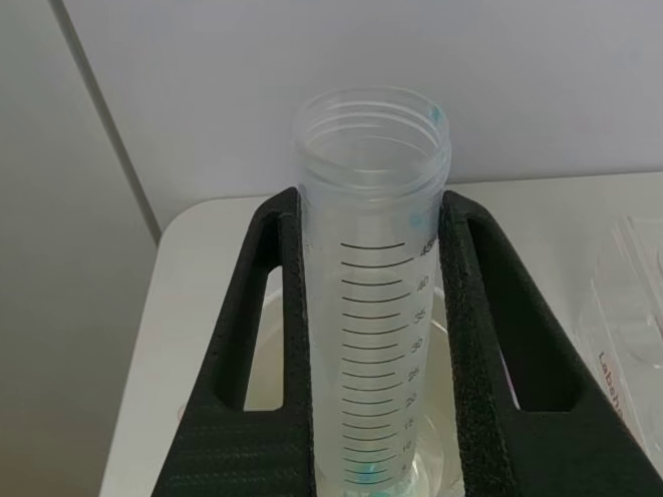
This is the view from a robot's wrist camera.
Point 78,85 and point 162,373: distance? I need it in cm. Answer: 14.2 cm
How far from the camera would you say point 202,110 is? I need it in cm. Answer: 31.0 cm
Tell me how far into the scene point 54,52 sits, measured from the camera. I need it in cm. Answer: 28.7 cm
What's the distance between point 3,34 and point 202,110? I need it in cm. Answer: 9.4 cm
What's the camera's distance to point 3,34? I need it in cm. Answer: 28.3 cm
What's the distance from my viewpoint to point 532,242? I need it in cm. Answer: 31.2 cm
